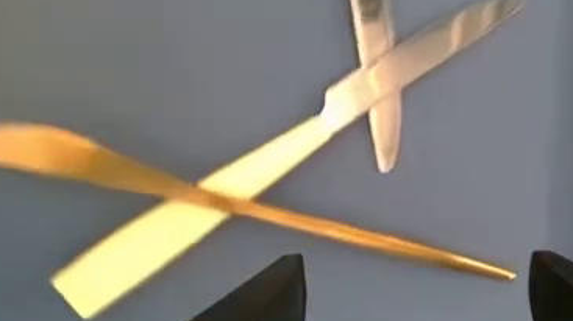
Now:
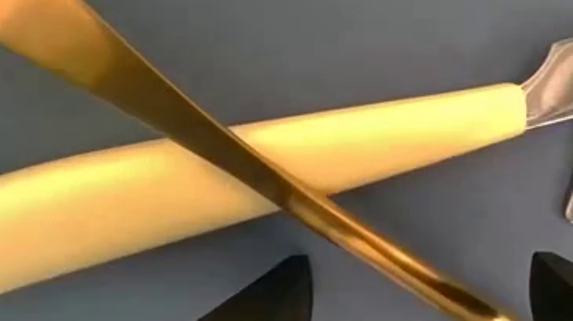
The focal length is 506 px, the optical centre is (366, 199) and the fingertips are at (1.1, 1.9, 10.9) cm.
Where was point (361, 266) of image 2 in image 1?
[292, 232]
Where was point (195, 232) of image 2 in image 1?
[194, 241]
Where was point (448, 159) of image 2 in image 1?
[304, 163]
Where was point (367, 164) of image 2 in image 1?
[264, 176]
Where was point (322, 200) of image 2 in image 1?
[251, 203]
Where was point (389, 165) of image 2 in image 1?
[274, 173]
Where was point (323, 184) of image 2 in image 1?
[248, 195]
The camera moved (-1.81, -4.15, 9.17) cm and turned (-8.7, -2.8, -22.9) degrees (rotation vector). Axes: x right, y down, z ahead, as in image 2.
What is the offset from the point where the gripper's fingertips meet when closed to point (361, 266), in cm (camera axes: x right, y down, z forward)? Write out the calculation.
Same point in image 1: (292, 232)
Lens distortion: small
Without the rotation = (292, 232) rotated by (8.7, 2.8, 22.9) degrees = (324, 130)
Disparity in y = 130 - 266 = -136 px
Pixels from centre = 130 - 199 = -69 px
Depth = (focal length * move down - pixels from centre * move ahead) / disparity = (506 * (-4.15) - (-69) * 9.17) / (-136) = (-2099.9 - (-632.73)) / (-136) = -1467.17 / (-136) = 10.8 cm
Right of the camera = (x - centre x) * depth / focal length = (361 - 366) * 10.8 / 506 = -0.1 cm
Down from the camera = (y - centre y) * depth / focal length = (266 - 199) * 10.8 / 506 = 1.4 cm
From the fingertips = (right, down, depth) - fingertips = (-0.1, 1.4, 10.8) - (1.1, 1.9, 10.9) = (-1.2, -0.5, -0.1) cm
Would closing now pinch that exact spot? yes
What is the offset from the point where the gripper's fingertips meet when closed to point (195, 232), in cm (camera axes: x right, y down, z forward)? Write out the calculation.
Same point in image 1: (194, 241)
Lens distortion: small
Without the rotation = (194, 241) rotated by (8.7, 2.8, 22.9) degrees = (232, 101)
Disparity in y = 101 - 232 = -131 px
Pixels from centre = 101 - 199 = -98 px
Depth = (focal length * move down - pixels from centre * move ahead) / disparity = (506 * (-4.15) - (-98) * 9.17) / (-131) = (-2099.9 - (-898.66)) / (-131) = -1201.24 / (-131) = 9.2 cm
Right of the camera = (x - centre x) * depth / focal length = (195 - 366) * 9.2 / 506 = -3.1 cm
Down from the camera = (y - centre y) * depth / focal length = (232 - 199) * 9.2 / 506 = 0.6 cm
From the fingertips = (right, down, depth) - fingertips = (-3.1, 0.6, 9.2) - (1.1, 1.9, 10.9) = (-4.2, -1.3, -1.7) cm
Would closing now pinch that exact spot? maybe
